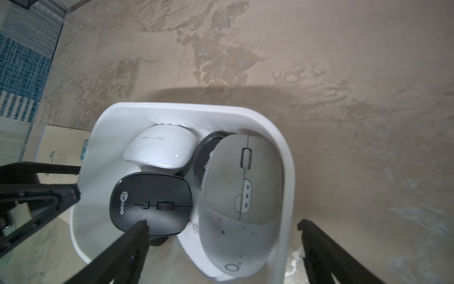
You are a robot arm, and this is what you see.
[INFO] closest to end effector among the grey mouse located at column 241, row 196 and the black mouse located at column 150, row 201: grey mouse
[INFO] the white mouse located at column 159, row 147 horizontal offset from tool tip (centimetres): 7.8 left
[INFO] the white mouse located at column 159, row 147 distance along gripper axis (centimetres): 10.2
